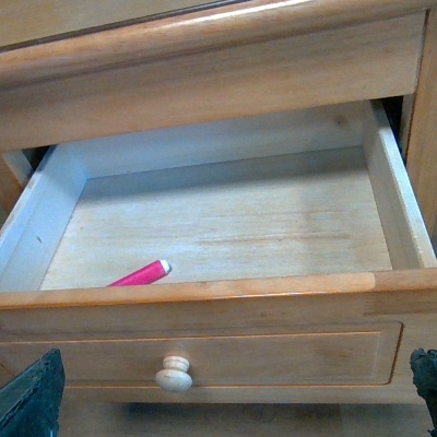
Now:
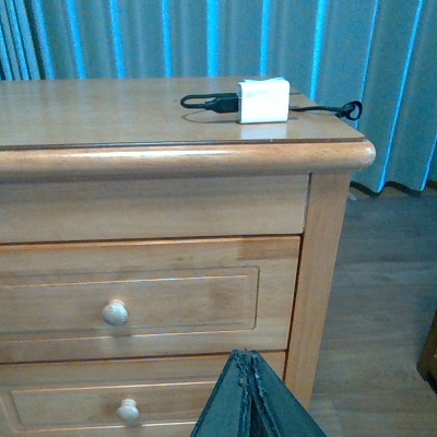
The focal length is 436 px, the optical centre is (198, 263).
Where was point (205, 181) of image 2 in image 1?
[288, 42]
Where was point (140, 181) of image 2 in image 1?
[211, 53]
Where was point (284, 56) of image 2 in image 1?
out of view
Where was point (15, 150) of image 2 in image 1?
[73, 37]
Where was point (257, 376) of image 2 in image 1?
on the gripper
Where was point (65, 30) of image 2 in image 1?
out of view
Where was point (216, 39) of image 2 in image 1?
out of view
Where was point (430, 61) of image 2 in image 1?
out of view
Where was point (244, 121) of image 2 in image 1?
out of view
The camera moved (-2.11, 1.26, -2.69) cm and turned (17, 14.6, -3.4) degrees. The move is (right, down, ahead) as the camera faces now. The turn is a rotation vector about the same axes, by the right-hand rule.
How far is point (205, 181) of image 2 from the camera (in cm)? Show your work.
In image 1: (288, 42)
Lens distortion: small
Corrected for the turn = (288, 42) rotated by (-17, -14.6, 3.4) degrees = (180, 192)
Parallax in x = 180 - 205 = -25 px
Pixels from centre = 180 - 198 = -18 px
Depth = (focal length · move right - pixels from centre · move ahead) / parallax = (436 · (-2.11) - (-18) · (-2.69)) / (-25) = (-919.96 - 48.42) / (-25) = -968.38 / (-25) = 38.7 cm
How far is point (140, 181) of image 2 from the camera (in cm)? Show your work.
In image 1: (211, 53)
Lens distortion: small
Corrected for the turn = (211, 53) rotated by (-17, -14.6, 3.4) degrees = (109, 192)
Parallax in x = 109 - 140 = -31 px
Pixels from centre = 109 - 198 = -89 px
Depth = (focal length · move right - pixels from centre · move ahead) / parallax = (436 · (-2.11) - (-89) · (-2.69)) / (-31) = (-919.96 - 239.41) / (-31) = -1159.37 / (-31) = 37.4 cm
